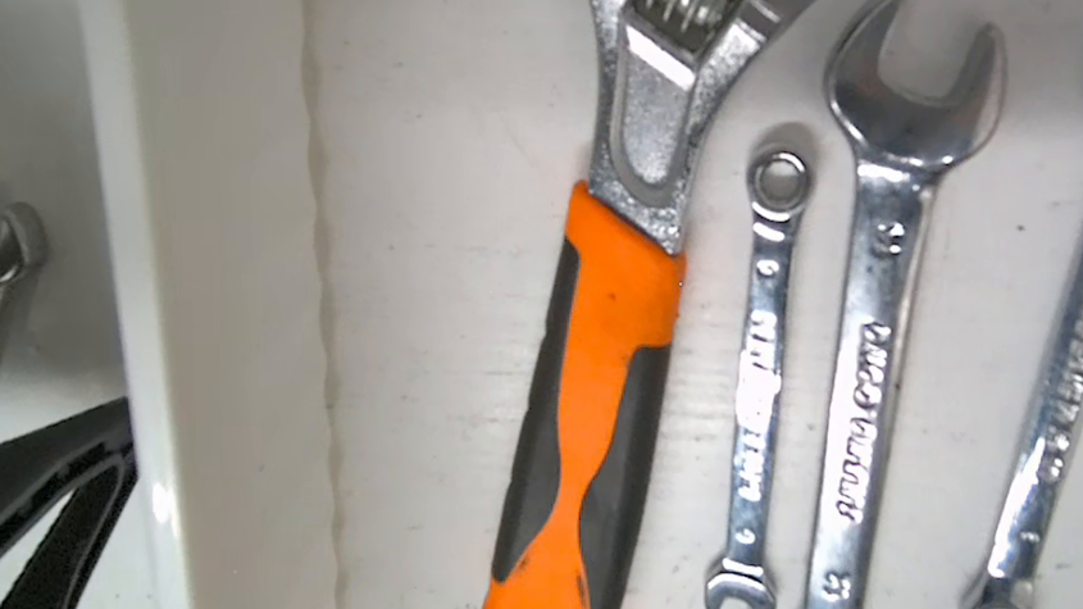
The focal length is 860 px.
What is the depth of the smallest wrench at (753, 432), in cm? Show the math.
Real span: about 9.0 cm
Endpoints: (740, 600), (778, 145)
Span in the image = sqrt((778 - 740)^2 + (600 - 145)^2) = 457 px
Depth = focal length * real span / span in the image = 860 * 9.0 / 457 = 16.9 cm
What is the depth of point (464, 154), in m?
0.165
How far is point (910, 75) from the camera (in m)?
0.151
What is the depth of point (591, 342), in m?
0.155
